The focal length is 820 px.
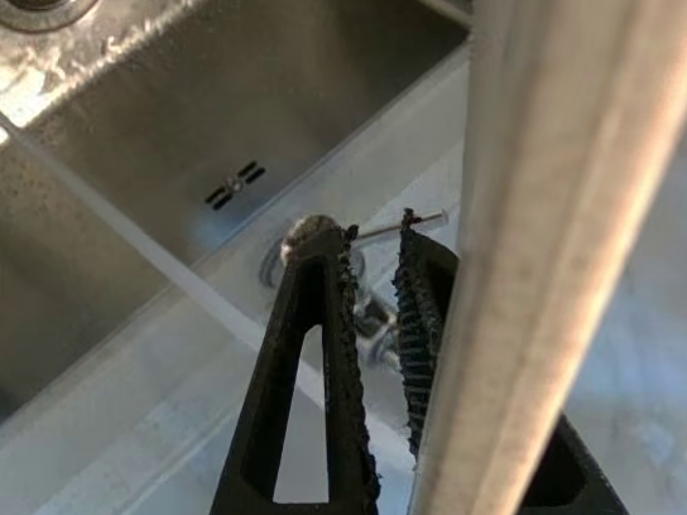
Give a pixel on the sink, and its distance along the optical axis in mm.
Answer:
[201, 81], 661 mm

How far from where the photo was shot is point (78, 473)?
58.1 centimetres

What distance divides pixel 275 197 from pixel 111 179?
127 millimetres

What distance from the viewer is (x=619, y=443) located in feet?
1.949

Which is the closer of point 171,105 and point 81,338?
point 81,338

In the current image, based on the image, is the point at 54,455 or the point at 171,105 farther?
the point at 171,105

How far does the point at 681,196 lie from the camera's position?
2.324 feet

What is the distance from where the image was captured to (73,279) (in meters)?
0.573

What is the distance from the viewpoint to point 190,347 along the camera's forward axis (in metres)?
0.601

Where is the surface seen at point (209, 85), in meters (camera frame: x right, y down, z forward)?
(-0.111, -0.139, 0.660)

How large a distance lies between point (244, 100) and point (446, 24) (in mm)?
181

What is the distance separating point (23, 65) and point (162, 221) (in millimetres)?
162

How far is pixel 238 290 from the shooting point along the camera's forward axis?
595 mm

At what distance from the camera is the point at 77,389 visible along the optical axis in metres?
0.533

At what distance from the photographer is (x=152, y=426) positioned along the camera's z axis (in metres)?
0.602

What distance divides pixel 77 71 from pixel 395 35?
0.261m

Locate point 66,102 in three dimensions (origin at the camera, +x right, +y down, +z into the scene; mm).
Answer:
(-225, -125, 649)

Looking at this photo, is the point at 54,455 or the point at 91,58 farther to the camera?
the point at 91,58
